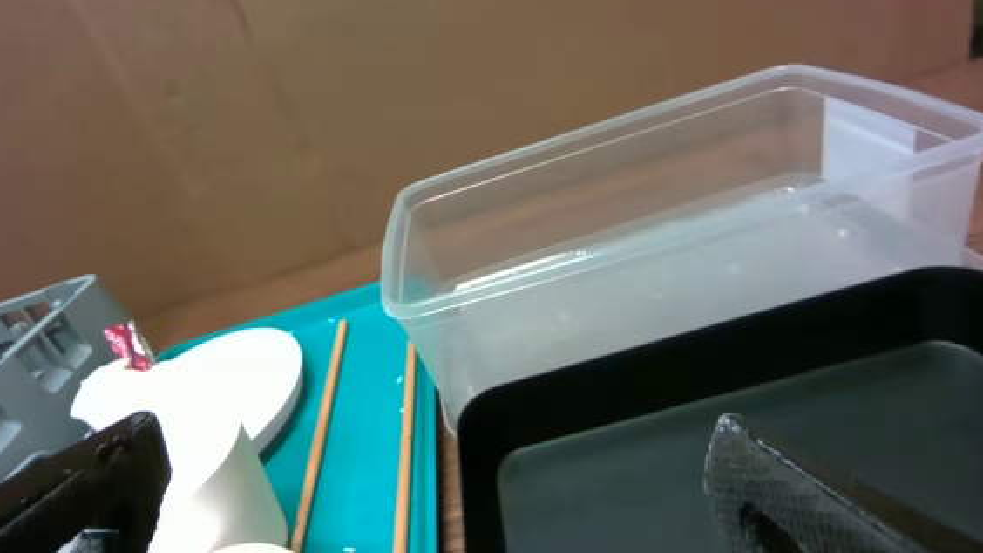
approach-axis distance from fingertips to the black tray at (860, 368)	6 inches.
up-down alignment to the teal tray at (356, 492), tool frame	Down 8 inches.
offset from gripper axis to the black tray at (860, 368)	Right 9 inches, down 4 inches.
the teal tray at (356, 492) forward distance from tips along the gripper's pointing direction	7 inches.
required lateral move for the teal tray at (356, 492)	Left.
